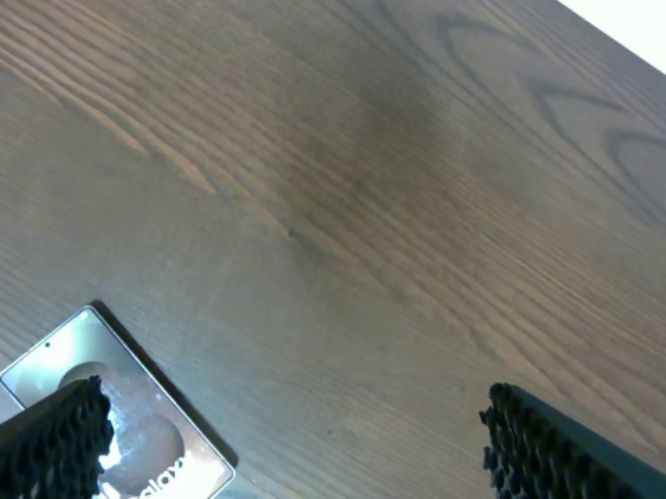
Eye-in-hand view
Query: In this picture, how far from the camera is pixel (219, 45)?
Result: It's 37.0 centimeters away.
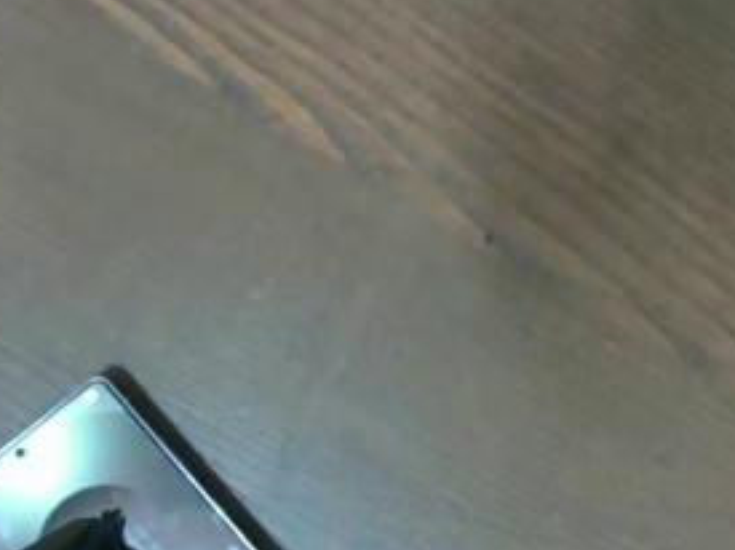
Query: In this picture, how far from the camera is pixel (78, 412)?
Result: It's 34.2 centimeters away.
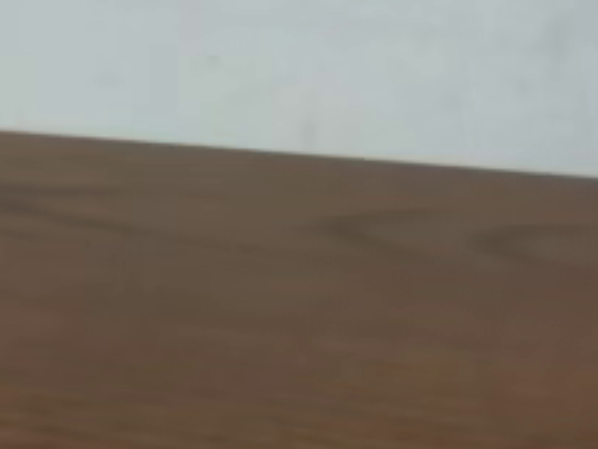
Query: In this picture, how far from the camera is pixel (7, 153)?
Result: It's 60.6 centimeters away.
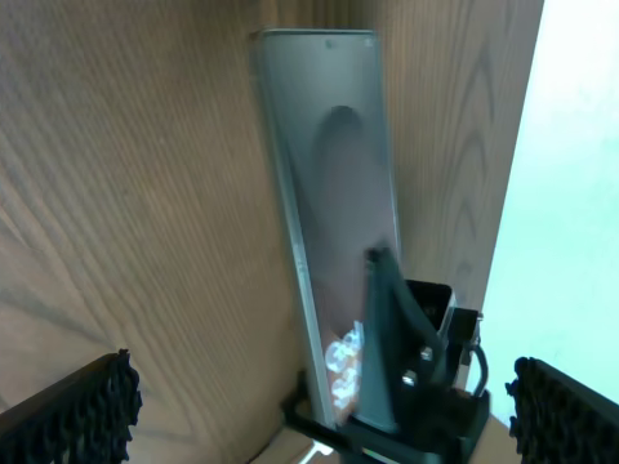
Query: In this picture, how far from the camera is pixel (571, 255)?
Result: It's 59.4 centimeters away.
